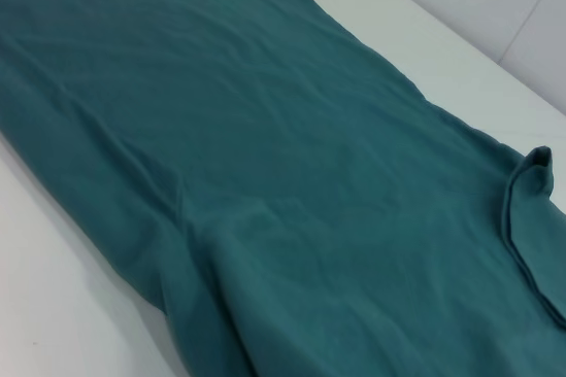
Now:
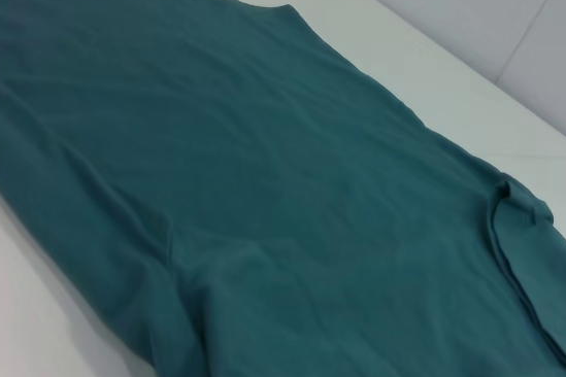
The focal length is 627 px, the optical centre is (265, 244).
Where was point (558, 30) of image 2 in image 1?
[559, 8]
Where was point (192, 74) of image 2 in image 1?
[197, 41]
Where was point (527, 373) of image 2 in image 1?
[524, 333]
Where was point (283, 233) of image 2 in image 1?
[288, 195]
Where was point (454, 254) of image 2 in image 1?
[454, 221]
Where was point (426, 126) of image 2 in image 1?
[426, 99]
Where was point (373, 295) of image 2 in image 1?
[376, 255]
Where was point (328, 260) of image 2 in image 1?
[332, 221]
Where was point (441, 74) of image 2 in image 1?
[442, 50]
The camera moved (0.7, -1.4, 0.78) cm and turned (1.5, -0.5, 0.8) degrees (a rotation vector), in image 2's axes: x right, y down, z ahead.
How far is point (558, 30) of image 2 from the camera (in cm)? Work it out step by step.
In image 1: (559, 8)
Lens distortion: small
Without the rotation = (559, 8) rotated by (-1.5, 0.5, -0.8) degrees = (560, 22)
Shift in y = 22 - 30 = -8 px, too small to triangulate
Depth ≈ 88.3 cm
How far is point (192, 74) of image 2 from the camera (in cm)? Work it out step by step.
In image 1: (197, 41)
Lens distortion: small
Without the rotation = (197, 41) rotated by (-1.5, 0.5, -0.8) degrees = (200, 60)
Shift in y = 60 - 74 = -14 px
Pixels from centre = 60 - 244 = -184 px
Depth = (focal length × move down - pixels from centre × move ahead) / shift = (627 × (-1.4) - (-184) × 0.78) / (-14) = (-877.8 - (-143.52)) / (-14) = -734.28 / (-14) = 52.4 cm
